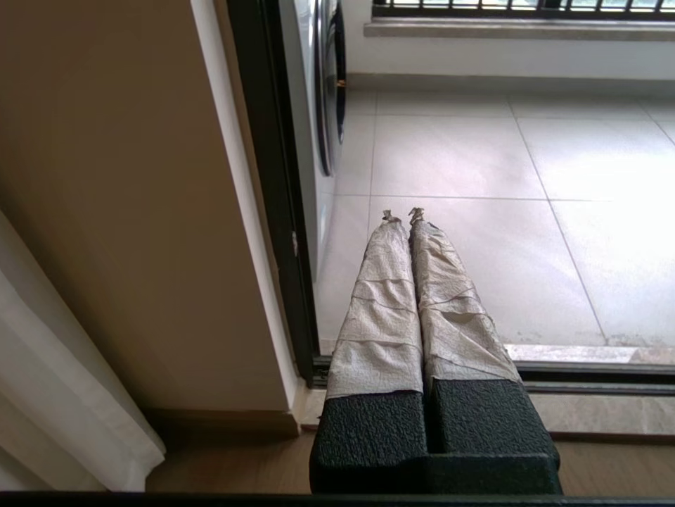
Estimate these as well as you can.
The white curtain at (1, 339) is less than 200 centimeters from camera, true?
A: No
B: Yes
B
How far does point (35, 118) lie from the point of view of this shot?
A: 64.4 centimeters
B: 33.8 centimeters
A
What is the distance between the camera and point (43, 301)?
A: 181.7 centimeters
B: 92.2 centimeters
B
Taking depth into account, what's the distance between the white curtain at (1, 339) and point (268, 425)?
A: 60.3 centimeters
B: 112.0 centimeters
A
distance from camera to point (136, 472)?
A: 47.4 centimeters
B: 109.7 centimeters
C: 72.1 centimeters
B
How far away from the viewer does point (17, 212) sit?
A: 80.5 centimeters
B: 56.2 centimeters
C: 115.5 centimeters
D: 165.5 centimeters
A
What depth does the camera see point (268, 425) at?
A: 116.7 centimeters
B: 203.4 centimeters
C: 67.0 centimeters
A
Along the viewing direction, how far away is point (617, 405)?
A: 69.5 centimeters
B: 106.6 centimeters
C: 163.3 centimeters
D: 45.4 centimeters
B
